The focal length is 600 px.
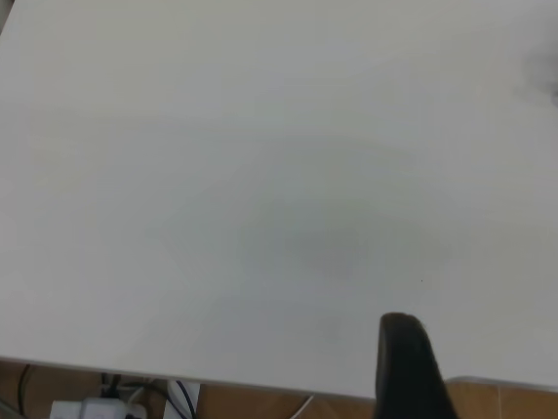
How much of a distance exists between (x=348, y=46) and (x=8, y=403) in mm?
1062

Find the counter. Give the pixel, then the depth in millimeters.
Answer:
[217, 173], 538 millimeters

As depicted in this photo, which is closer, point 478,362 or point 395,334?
point 395,334

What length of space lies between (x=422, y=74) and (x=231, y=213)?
24.0 centimetres

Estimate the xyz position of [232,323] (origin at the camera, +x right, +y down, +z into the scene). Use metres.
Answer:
(-0.037, 0.091, 0.476)

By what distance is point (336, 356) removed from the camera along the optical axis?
46.6 centimetres

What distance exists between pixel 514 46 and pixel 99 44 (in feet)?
1.37

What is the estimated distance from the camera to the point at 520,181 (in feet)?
1.77

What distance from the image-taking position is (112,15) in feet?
2.03

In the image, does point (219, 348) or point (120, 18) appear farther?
point (120, 18)

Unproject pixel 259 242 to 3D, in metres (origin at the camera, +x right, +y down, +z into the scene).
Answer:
(-0.017, 0.028, 0.509)

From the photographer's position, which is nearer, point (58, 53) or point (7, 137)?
point (7, 137)

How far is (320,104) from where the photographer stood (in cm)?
57.5

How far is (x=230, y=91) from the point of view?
579mm

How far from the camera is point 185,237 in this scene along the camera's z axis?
51.0cm

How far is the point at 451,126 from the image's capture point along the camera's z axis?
1.858 ft

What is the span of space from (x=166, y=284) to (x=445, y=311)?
0.23 metres

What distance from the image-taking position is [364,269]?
1.639 feet
